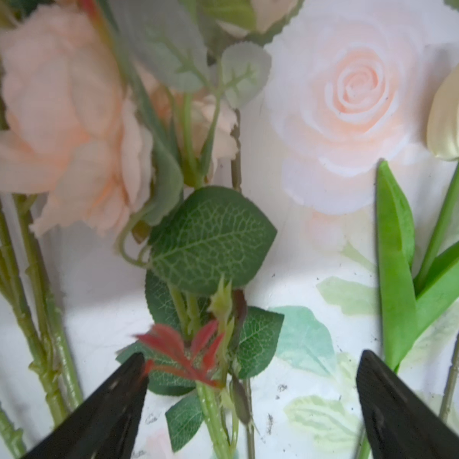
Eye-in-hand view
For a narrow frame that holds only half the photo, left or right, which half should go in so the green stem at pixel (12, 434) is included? left
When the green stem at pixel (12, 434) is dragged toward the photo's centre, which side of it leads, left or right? right
